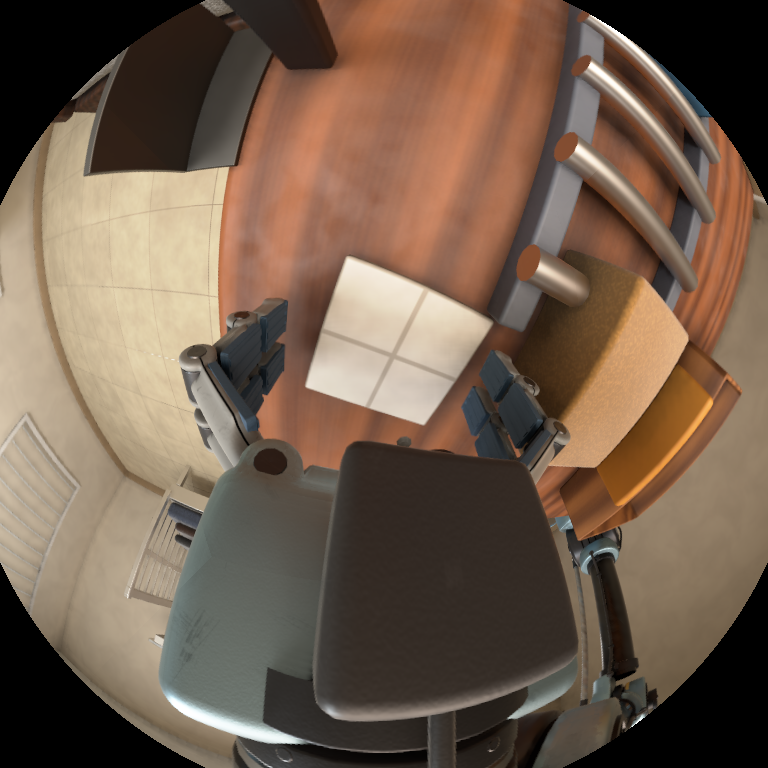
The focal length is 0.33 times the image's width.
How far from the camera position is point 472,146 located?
0.303 ft

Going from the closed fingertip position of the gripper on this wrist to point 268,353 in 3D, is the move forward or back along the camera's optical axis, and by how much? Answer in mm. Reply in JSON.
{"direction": "back", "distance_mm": 19}

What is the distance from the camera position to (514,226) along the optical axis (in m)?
0.119

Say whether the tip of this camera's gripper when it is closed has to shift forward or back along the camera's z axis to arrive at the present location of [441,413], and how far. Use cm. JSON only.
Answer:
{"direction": "forward", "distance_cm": 5.7}

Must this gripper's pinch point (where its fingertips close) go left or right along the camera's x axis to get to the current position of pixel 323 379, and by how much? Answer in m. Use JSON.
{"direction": "left", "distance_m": 0.043}

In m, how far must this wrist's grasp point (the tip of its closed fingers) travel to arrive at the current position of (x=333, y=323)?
0.039

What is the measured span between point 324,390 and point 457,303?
0.110 meters

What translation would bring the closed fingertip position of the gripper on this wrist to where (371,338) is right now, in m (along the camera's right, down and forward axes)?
(-0.008, -0.014, 0.010)

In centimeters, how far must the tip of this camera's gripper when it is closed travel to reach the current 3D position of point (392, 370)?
2.5

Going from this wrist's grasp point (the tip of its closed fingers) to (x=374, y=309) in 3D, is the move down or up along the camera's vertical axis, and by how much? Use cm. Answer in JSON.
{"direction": "up", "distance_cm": 2.9}

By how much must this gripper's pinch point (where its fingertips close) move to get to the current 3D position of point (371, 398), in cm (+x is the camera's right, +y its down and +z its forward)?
(-1.0, 2.6, 3.8)

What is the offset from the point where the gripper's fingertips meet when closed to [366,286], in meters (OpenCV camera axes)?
(-0.010, -0.041, -0.010)

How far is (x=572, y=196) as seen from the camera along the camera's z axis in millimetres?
84

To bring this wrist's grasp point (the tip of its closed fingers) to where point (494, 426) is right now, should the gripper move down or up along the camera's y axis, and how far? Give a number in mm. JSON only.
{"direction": "down", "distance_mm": 38}

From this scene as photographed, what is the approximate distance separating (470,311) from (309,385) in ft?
0.399

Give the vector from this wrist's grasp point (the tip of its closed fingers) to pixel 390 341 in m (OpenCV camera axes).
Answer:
(0.004, -0.012, 0.011)

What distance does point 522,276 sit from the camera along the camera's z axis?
11.2 cm

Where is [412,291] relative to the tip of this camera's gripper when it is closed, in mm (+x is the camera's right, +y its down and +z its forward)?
(16, -38, -9)

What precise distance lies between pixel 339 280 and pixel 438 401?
0.364ft

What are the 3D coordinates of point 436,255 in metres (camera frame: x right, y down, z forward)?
(0.031, -0.075, 0.134)
